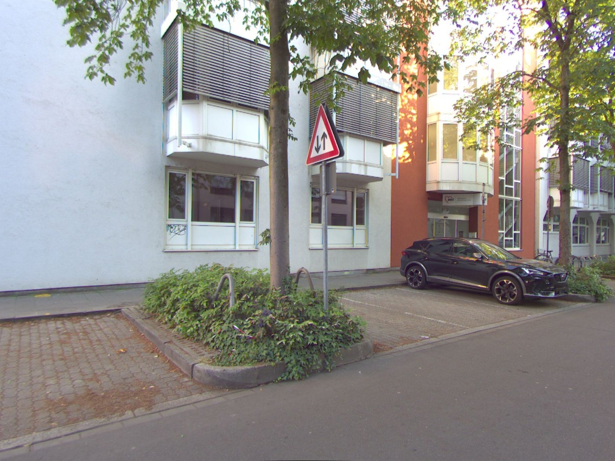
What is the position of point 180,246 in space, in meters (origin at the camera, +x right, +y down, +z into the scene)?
(-3.40, 0.40, 10.10)

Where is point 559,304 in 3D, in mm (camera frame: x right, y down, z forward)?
(5943, 1687, 8914)

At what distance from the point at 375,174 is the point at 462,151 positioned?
9289 millimetres

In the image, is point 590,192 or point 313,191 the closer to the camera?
point 313,191

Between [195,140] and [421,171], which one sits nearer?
[195,140]

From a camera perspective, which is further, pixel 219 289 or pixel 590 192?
pixel 590 192

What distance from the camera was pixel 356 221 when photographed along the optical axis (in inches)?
623

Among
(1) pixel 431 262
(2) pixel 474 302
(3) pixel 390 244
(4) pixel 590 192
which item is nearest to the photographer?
(2) pixel 474 302

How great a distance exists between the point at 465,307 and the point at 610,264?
1162cm

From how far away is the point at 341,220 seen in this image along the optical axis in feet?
54.4

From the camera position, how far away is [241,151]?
976 cm

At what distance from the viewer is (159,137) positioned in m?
9.69

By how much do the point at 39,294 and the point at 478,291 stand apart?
35.1ft

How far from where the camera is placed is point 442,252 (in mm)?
10639

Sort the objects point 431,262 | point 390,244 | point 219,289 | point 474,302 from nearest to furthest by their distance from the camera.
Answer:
point 219,289, point 474,302, point 431,262, point 390,244

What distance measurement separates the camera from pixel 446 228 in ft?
67.7

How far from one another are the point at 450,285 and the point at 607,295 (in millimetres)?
4023

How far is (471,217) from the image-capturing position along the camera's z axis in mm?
19418

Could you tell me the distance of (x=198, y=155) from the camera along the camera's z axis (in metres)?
10.1

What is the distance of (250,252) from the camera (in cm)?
1131

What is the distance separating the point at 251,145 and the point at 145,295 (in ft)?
16.2

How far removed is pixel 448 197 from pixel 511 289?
8.76 m

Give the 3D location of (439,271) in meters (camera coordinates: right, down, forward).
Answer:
(3.71, 1.11, 10.67)
